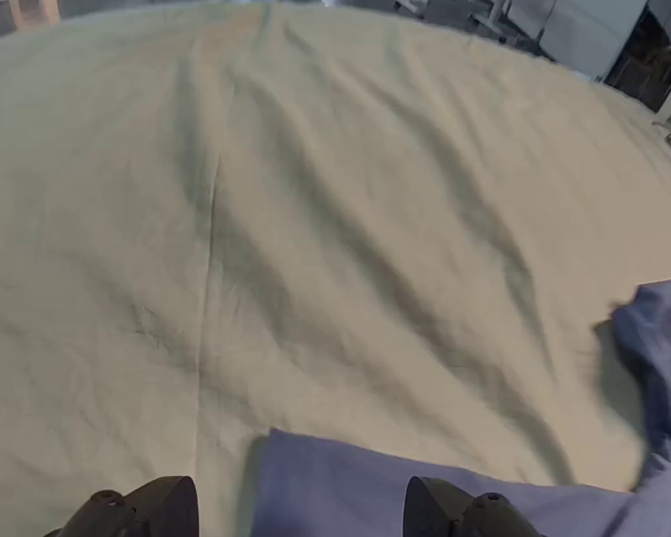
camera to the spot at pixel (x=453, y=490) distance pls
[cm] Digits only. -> 9.0
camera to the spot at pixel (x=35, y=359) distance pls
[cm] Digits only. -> 12.7
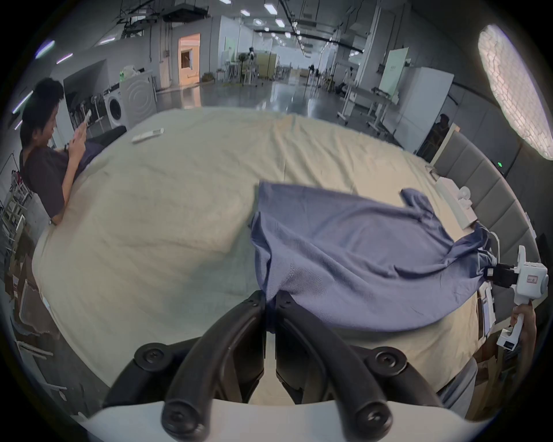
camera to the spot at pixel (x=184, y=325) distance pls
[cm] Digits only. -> 18.2
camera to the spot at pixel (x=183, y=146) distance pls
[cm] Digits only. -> 45.5
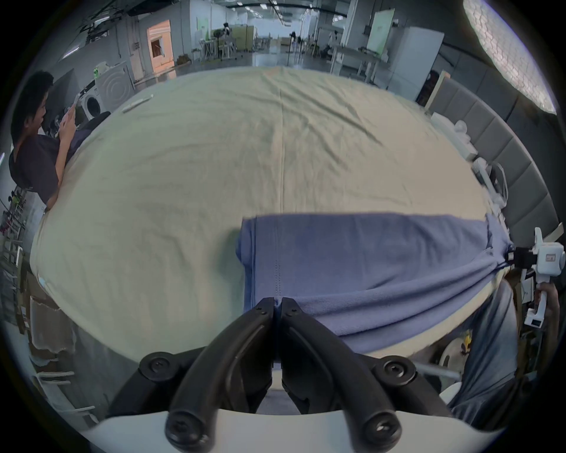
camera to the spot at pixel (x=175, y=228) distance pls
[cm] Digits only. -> 16.4
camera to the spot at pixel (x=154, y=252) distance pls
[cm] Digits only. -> 14.9
